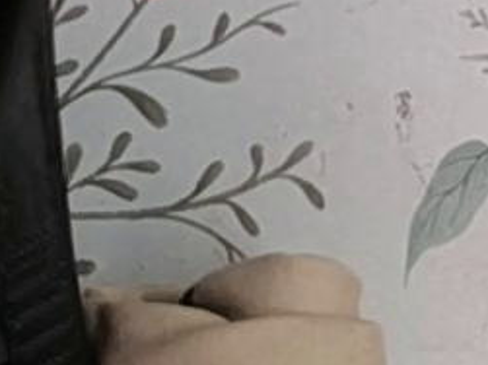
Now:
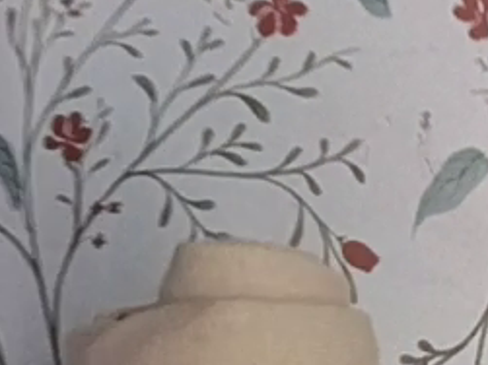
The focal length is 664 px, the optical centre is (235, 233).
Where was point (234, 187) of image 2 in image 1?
[122, 235]
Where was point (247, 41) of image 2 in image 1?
[125, 5]
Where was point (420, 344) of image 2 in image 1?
out of view
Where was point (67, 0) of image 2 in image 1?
out of view
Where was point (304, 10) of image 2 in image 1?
out of view
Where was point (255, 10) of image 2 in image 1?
out of view
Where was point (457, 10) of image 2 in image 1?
out of view
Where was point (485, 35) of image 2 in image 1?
out of view
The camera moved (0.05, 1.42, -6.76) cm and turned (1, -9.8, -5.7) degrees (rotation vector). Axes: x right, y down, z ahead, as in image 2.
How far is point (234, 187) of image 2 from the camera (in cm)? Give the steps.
In image 1: (122, 235)
Lens distortion: small
With the camera's turn undone = (122, 235) rotated by (-1, 9.8, 5.7) degrees = (236, 241)
Parallax in y = 241 - 187 = 54 px
Pixels from centre = 241 - 233 = 8 px
Depth = (focal length * move down - pixels from centre * move ahead) / parallax = (664 * 1.42 - 8 * (-6.76)) / 54 = (942.88 - (-54.08)) / 54 = 996.96 / 54 = 18.5 cm
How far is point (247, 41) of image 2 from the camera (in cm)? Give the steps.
In image 1: (125, 5)
Lens distortion: too large to triangulate
Depth by eye ≈ 19.3 cm
